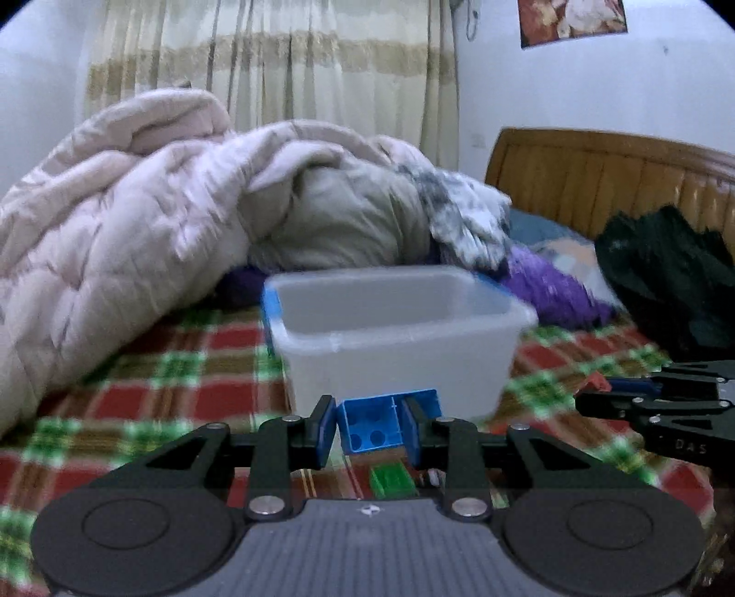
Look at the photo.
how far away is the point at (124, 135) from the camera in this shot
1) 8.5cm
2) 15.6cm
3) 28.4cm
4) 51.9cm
4) 51.9cm
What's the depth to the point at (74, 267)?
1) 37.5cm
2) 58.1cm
1) 37.5cm
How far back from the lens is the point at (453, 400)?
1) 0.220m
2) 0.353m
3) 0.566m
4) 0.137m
2) 0.353m
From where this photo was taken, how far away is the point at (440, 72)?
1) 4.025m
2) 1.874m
2) 1.874m
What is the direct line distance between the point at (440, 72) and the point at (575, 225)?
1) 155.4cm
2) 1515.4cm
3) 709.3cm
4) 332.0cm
1) 155.4cm
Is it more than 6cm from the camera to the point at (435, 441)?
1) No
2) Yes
2) Yes
